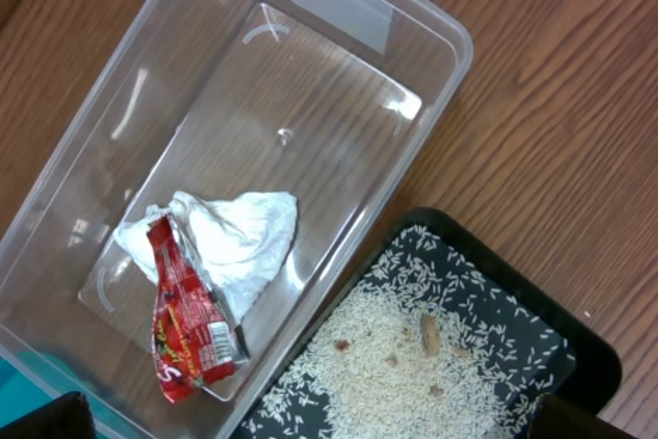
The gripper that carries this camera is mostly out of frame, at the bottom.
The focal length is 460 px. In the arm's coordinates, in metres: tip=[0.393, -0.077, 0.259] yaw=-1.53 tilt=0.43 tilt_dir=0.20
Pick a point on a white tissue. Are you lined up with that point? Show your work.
White tissue: pixel (239, 230)
Where the gripper would land: (335, 294)
Error right in the image ≈ -0.073 m
Error up in the image ≈ 0.049 m
Image right, in the arm's axes = (cos(yaw), sin(yaw)) = (cos(-1.53), sin(-1.53)) = (0.041, -0.999)
Image up, in the arm's axes = (-sin(yaw), cos(yaw)) = (0.999, 0.041)
Move = error right × image right + error up × image up = -0.073 × (0.041, -0.999) + 0.049 × (0.999, 0.041) = (0.046, 0.075) m
Goal = tip + move = (0.393, -0.077) + (0.046, 0.075) = (0.439, -0.002) m
Distance to move = √(0.046² + 0.075²) = 0.088 m
Lined up (within 0.02 m)? 0.088 ≥ 0.02, so no
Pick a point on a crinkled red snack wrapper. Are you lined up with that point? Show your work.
Crinkled red snack wrapper: pixel (196, 349)
Where the gripper would land: (335, 294)
Error right in the image ≈ -0.104 m
Error up in the image ≈ -0.042 m
Image right, in the arm's axes = (cos(yaw), sin(yaw)) = (cos(-1.53), sin(-1.53)) = (0.041, -0.999)
Image up, in the arm's axes = (-sin(yaw), cos(yaw)) = (0.999, 0.041)
Move = error right × image right + error up × image up = -0.104 × (0.041, -0.999) + (-0.042) × (0.999, 0.041) = (-0.046, 0.102) m
Goal = tip + move = (0.393, -0.077) + (-0.046, 0.102) = (0.347, 0.025) m
Distance to move = √((-0.046)² + 0.102²) = 0.112 m
Lined up (within 0.02 m)? 0.112 ≥ 0.02, so no
